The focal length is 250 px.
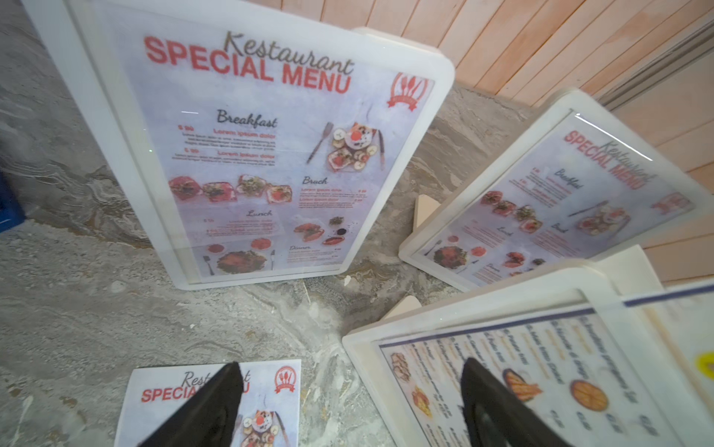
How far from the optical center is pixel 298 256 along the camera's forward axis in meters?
0.233

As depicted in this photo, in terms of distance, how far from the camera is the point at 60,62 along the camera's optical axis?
8.8cm

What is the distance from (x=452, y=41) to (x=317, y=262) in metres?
0.465

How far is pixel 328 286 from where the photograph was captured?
281mm

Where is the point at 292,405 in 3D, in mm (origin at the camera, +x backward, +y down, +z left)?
(-234, 155, 55)

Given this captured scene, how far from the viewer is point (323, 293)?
277mm

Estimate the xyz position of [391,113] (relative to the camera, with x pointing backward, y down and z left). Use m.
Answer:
(-0.138, -0.059, -0.023)

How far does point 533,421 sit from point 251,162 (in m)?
0.152

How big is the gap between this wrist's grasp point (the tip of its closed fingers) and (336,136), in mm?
109

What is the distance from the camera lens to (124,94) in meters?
0.101

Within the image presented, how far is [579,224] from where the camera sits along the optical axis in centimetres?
23.5

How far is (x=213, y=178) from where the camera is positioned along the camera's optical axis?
0.143 m

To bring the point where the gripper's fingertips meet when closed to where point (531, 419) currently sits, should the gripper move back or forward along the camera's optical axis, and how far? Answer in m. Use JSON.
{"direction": "back", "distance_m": 0.031}

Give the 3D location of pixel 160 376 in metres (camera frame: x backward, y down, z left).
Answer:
(-0.208, 0.115, 0.159)

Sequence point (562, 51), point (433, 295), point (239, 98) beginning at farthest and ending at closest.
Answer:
point (562, 51) → point (433, 295) → point (239, 98)

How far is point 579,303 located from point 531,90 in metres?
0.627

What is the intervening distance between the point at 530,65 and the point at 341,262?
566mm

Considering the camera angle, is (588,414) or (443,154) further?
(443,154)

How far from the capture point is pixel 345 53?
110 millimetres

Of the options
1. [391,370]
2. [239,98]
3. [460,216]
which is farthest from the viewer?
[460,216]

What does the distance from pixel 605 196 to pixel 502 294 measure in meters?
0.161

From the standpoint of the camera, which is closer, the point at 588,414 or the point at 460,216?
the point at 588,414

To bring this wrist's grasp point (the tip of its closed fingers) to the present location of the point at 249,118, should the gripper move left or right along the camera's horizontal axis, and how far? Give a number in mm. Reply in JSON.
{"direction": "left", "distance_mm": 49}

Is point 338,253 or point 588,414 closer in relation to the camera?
point 588,414

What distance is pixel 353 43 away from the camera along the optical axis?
0.107 meters

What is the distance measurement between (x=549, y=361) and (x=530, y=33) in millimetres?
560

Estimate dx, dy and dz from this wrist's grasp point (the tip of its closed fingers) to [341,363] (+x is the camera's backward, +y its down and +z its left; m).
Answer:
(-0.166, 0.081, 0.009)
